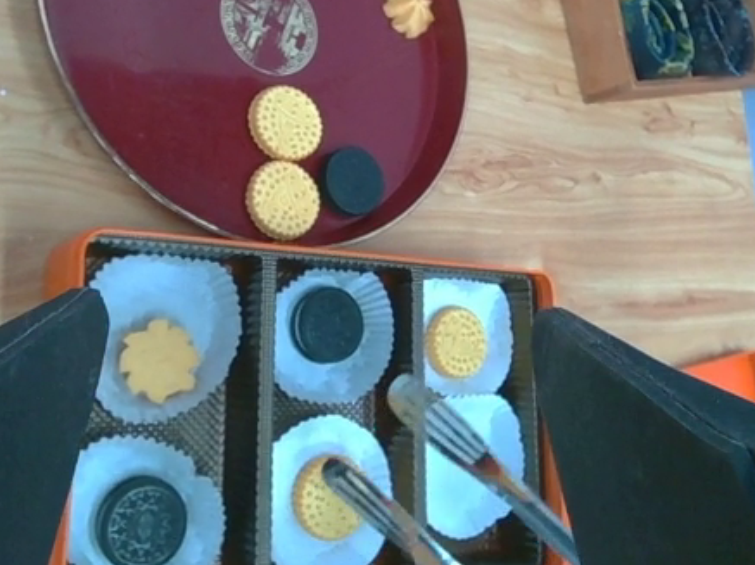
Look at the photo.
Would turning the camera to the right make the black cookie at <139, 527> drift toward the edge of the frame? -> Yes
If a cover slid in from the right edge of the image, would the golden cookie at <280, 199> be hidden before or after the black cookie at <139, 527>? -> Before
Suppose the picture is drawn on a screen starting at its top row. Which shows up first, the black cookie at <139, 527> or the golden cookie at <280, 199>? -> The golden cookie
